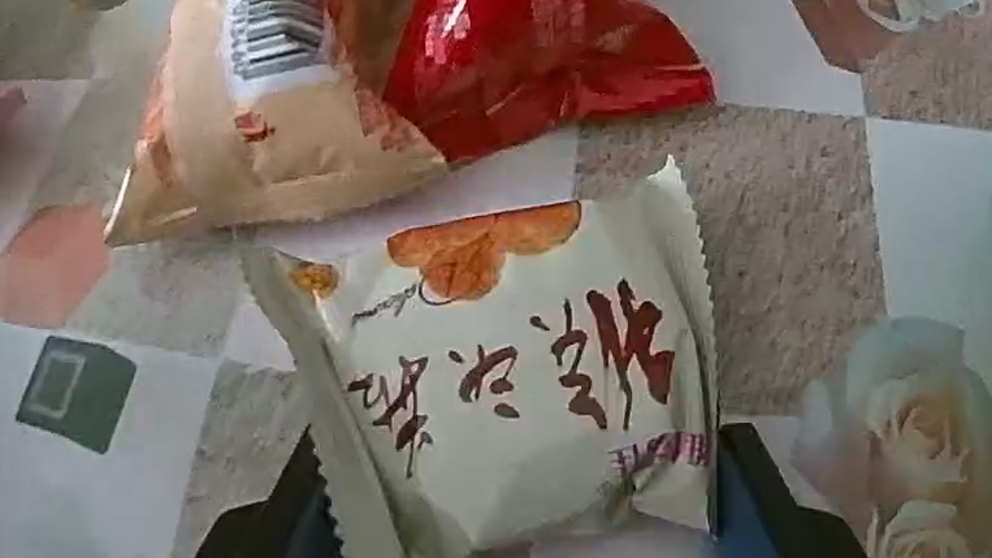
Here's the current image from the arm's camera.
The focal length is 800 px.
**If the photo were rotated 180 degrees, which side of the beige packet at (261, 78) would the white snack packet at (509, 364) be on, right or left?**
left

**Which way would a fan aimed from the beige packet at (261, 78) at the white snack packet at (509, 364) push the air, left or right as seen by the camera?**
right

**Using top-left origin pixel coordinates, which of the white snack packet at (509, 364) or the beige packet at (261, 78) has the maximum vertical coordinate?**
the white snack packet

